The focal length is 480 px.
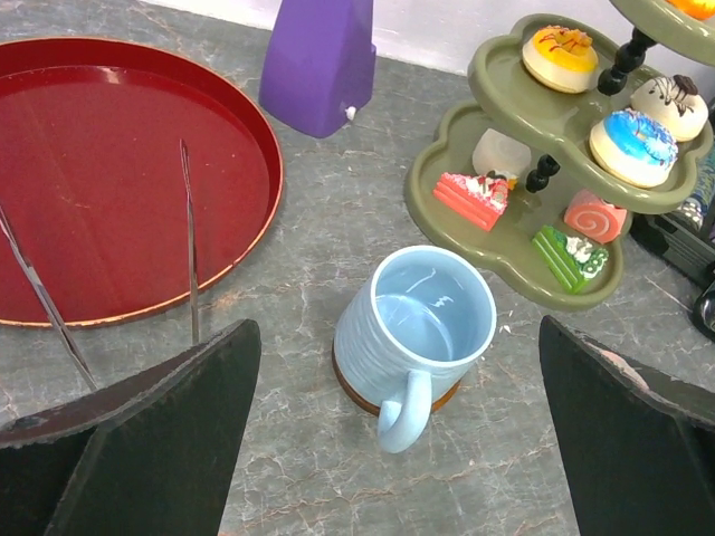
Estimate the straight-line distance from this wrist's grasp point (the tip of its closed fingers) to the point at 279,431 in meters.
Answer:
0.23

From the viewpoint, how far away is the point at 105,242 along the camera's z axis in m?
0.40

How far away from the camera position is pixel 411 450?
0.36m

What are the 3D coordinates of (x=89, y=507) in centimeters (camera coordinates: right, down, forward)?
(-3.8, 3.4, 7.2)

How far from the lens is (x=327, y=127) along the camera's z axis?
0.50 m

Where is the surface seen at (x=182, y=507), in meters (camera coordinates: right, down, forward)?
(-0.035, 0.049, 0.101)

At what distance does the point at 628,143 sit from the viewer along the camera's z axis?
1.130ft

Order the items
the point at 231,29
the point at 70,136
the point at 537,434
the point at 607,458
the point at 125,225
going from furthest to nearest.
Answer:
the point at 231,29, the point at 70,136, the point at 125,225, the point at 537,434, the point at 607,458

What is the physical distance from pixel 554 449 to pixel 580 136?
25.7 centimetres

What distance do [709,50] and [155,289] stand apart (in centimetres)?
40.9

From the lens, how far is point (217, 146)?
47.4cm

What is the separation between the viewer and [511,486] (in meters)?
0.36

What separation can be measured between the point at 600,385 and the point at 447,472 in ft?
0.94

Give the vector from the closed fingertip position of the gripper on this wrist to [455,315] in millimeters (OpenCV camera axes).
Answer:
(64, 18, 224)

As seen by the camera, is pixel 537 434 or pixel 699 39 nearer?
pixel 699 39

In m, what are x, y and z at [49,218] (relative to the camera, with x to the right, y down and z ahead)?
(-0.241, -0.039, 0.403)

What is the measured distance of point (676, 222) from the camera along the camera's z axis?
19.08 inches

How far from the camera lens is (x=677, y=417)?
2.81 inches

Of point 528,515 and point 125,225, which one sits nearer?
point 528,515

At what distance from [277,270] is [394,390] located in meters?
0.15

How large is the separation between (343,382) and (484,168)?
285 millimetres

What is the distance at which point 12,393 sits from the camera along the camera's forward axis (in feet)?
1.09

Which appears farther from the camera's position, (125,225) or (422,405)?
(125,225)

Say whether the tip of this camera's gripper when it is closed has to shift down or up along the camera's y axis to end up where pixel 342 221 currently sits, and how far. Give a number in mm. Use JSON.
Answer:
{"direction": "up", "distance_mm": 63}

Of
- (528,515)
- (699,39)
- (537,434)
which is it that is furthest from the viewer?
(537,434)

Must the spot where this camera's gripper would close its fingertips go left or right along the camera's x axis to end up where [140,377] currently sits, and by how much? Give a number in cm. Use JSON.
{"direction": "left", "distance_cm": 5.7}

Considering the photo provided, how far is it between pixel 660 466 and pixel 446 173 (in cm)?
42.1
